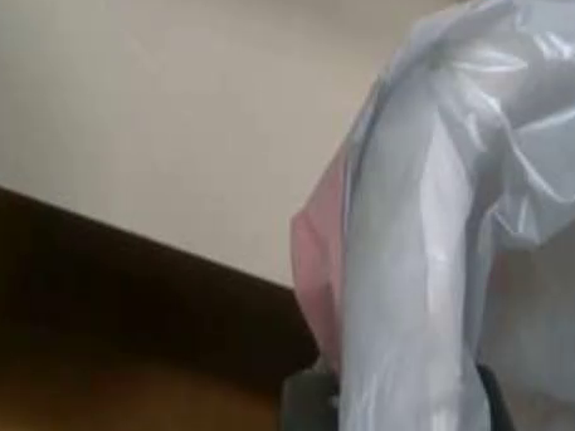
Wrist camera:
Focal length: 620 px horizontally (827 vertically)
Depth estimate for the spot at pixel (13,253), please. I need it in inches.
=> 22.5
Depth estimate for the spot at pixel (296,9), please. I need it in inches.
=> 11.2
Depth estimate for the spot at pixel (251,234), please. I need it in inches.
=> 12.6
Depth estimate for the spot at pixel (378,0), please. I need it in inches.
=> 11.0
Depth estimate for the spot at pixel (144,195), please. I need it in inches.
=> 12.5
